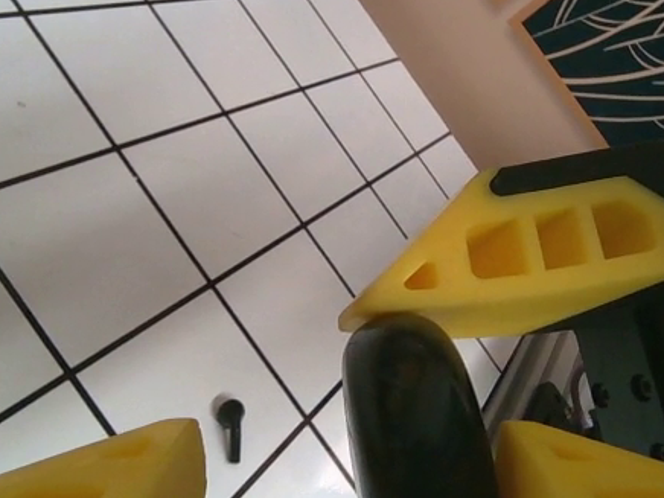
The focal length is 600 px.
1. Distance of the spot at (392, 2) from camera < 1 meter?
Yes
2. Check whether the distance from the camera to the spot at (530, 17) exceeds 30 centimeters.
Yes
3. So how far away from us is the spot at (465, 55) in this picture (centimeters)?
68.5 centimeters
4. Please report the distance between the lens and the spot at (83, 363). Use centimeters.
29.4 centimeters
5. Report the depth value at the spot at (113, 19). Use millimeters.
408 millimeters
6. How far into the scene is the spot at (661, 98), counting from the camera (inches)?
23.7 inches
